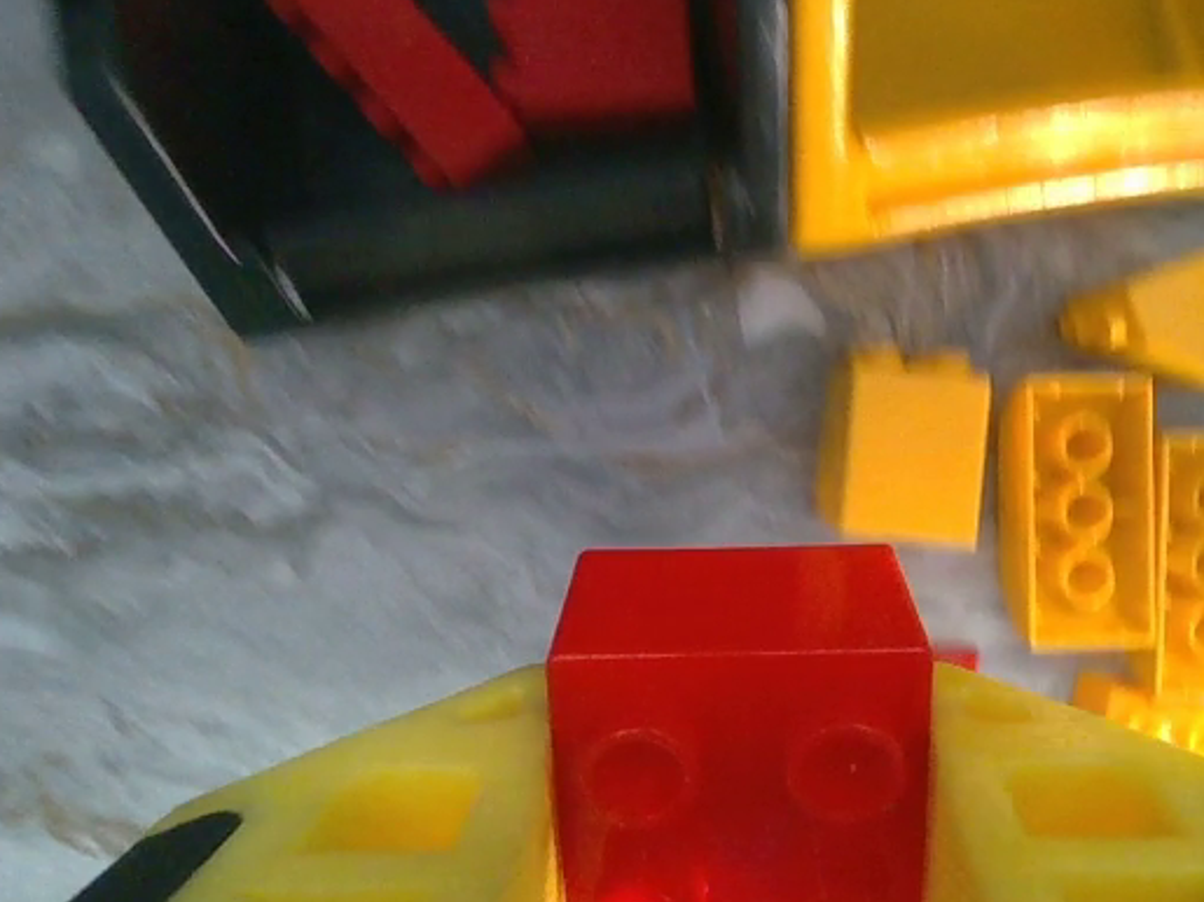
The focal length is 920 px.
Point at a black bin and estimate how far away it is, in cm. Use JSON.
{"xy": [153, 164], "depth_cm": 16.0}
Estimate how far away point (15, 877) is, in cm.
21.8
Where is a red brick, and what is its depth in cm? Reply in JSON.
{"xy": [739, 713], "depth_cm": 7.8}
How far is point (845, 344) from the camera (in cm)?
23.7
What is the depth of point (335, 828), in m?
0.066
